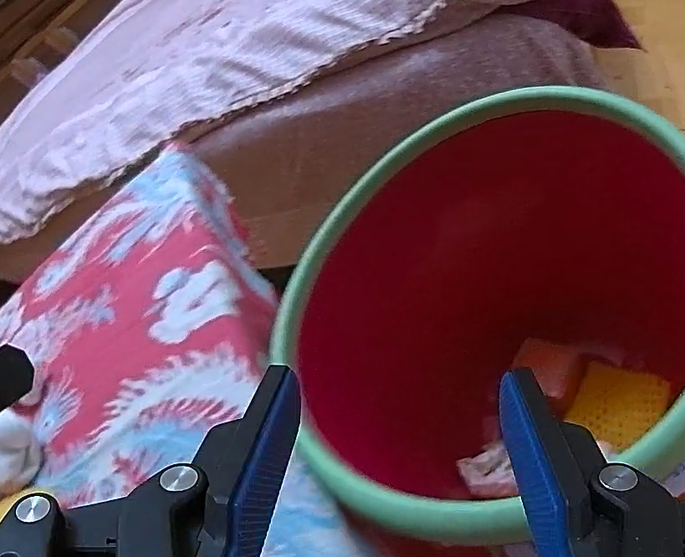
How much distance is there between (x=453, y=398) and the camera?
1.390 ft

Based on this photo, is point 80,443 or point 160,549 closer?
point 160,549

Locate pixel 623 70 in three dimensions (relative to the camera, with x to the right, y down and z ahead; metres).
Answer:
(0.667, -0.498, 1.037)

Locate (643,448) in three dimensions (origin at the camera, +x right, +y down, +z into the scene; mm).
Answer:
(102, 61, 151)

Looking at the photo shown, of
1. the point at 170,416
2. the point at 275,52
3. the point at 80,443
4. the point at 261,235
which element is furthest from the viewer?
the point at 261,235

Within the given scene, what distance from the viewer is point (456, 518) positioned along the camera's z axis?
0.169 metres

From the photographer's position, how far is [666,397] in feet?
1.144

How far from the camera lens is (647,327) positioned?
352 millimetres

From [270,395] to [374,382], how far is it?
0.251m

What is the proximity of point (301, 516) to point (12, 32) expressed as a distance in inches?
102.05

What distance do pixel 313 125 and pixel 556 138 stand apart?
0.456 metres

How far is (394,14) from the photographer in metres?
0.582

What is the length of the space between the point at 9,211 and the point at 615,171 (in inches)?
59.52

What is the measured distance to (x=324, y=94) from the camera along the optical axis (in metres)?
0.659

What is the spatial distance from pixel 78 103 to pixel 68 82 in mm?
350

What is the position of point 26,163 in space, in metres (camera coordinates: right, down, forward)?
(-0.917, -0.307, 1.259)

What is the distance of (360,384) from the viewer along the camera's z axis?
0.334m

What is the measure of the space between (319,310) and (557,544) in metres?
0.248

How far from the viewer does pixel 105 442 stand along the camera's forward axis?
268 millimetres

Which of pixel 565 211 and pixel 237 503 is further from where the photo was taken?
pixel 565 211

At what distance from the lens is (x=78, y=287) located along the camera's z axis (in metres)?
0.416

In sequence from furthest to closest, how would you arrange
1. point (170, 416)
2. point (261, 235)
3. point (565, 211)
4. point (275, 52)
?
1. point (261, 235)
2. point (275, 52)
3. point (565, 211)
4. point (170, 416)
